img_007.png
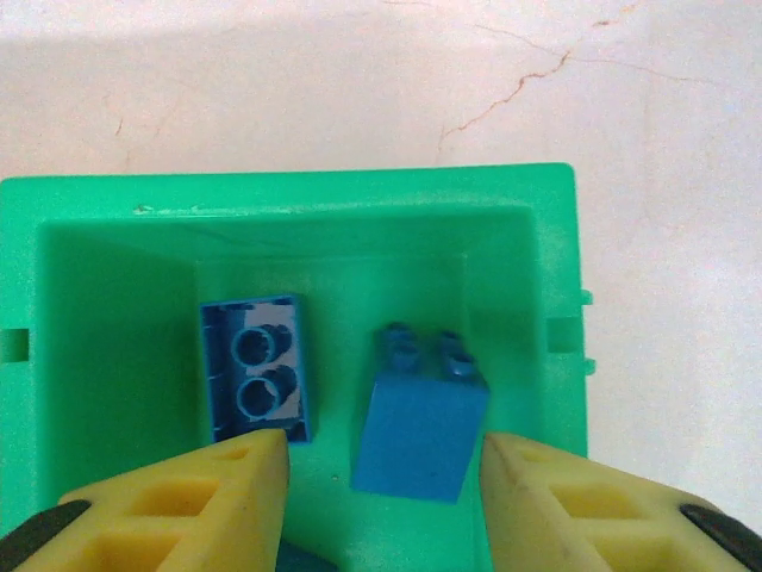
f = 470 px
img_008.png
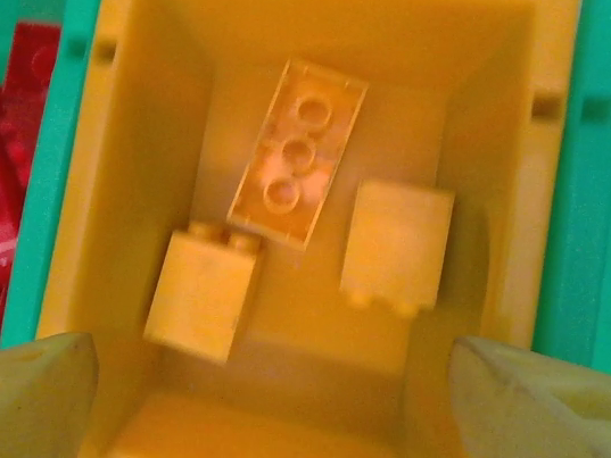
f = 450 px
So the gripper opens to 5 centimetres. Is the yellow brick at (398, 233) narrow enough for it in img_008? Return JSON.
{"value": true}
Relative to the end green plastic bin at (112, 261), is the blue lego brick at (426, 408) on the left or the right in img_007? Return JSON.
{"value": "right"}
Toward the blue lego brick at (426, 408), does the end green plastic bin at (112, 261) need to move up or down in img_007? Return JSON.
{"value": "down"}
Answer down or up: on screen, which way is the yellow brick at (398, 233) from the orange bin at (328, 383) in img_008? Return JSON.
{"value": "up"}
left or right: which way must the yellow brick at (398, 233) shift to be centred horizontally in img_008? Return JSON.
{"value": "left"}
